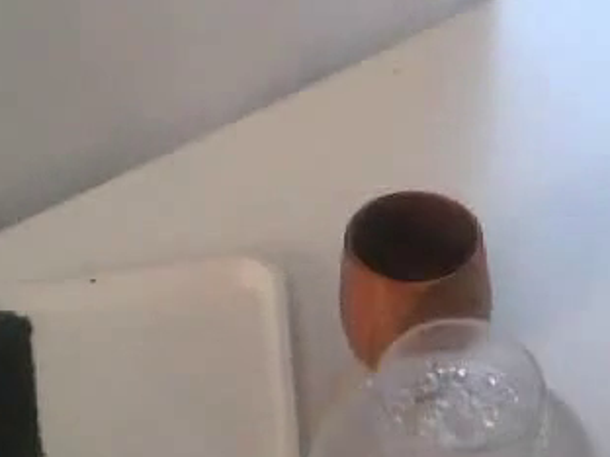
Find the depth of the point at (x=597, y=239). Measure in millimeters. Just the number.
559
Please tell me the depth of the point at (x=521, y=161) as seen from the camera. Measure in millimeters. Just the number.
621
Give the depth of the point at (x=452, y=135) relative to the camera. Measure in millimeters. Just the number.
648
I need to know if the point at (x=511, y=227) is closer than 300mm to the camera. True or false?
False
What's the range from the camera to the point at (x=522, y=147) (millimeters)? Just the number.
631
